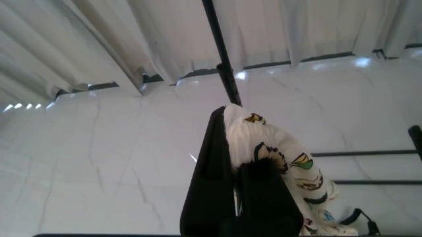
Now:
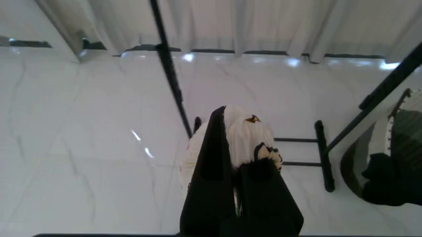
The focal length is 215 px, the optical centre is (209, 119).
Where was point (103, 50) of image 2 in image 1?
[161, 81]
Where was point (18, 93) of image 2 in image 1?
[95, 129]
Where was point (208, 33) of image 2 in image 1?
[258, 48]
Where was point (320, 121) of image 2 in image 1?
[416, 126]
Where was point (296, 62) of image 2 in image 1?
[366, 61]
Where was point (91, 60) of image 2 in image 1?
[151, 92]
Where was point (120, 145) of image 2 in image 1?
[184, 171]
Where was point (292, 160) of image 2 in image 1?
[384, 177]
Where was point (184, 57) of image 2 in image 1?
[238, 76]
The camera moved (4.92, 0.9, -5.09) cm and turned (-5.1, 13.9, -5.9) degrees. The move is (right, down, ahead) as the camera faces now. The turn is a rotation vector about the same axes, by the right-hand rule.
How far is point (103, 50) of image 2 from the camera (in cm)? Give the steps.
In image 1: (161, 81)
Lens distortion: small
Without the rotation = (161, 81) rotated by (5.1, -13.9, 5.9) degrees = (106, 48)
Parallax in x = 106 − 103 = 3 px, too small to triangulate
Depth by eye ≈ 170.2 cm
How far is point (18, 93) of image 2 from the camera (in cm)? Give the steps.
In image 1: (95, 129)
Lens distortion: small
Without the rotation = (95, 129) rotated by (5.1, -13.9, 5.9) degrees = (17, 93)
Parallax in x = 17 − 18 = -1 px, too small to triangulate
Depth by eye ≈ 151.7 cm
